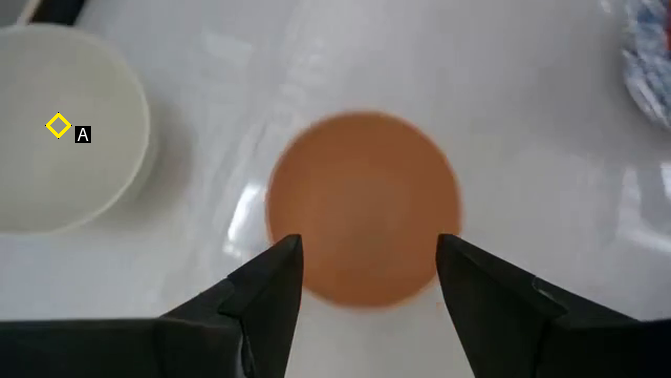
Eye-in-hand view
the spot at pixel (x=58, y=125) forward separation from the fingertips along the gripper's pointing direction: 205 mm
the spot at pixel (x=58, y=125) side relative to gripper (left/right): left
